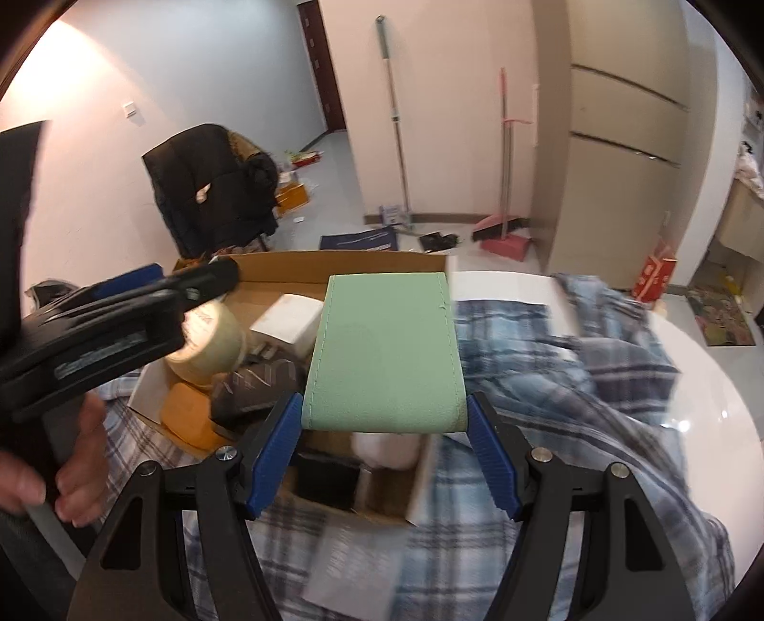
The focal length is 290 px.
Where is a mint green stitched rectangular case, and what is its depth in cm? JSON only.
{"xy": [385, 356], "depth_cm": 13.4}
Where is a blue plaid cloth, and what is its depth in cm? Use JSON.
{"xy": [549, 382], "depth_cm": 16.3}
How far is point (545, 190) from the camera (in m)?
1.052
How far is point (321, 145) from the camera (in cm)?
318.4
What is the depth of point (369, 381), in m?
0.127
